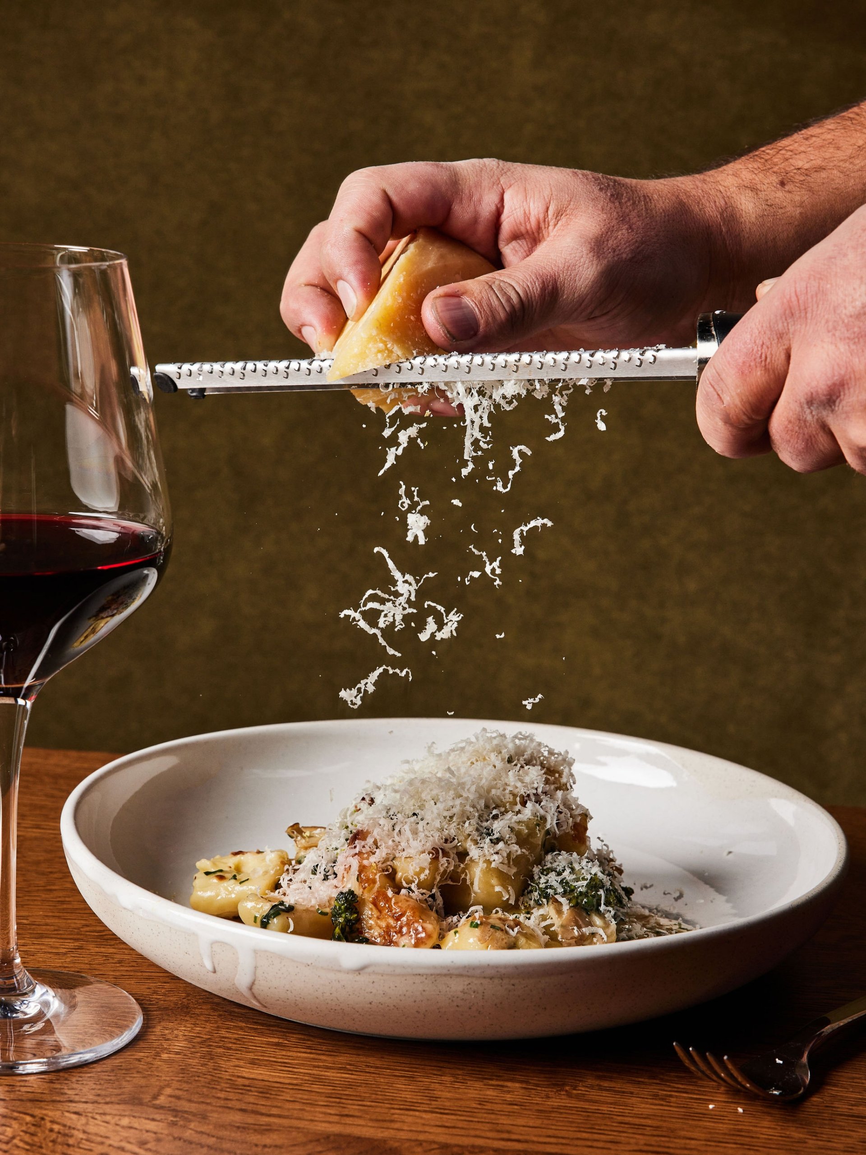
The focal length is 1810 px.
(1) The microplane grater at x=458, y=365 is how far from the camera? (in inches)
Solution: 25.5
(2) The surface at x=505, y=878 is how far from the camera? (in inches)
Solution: 24.8
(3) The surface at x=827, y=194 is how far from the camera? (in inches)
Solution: 36.8
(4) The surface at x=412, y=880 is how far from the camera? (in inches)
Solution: 24.5
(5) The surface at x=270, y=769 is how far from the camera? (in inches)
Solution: 29.9
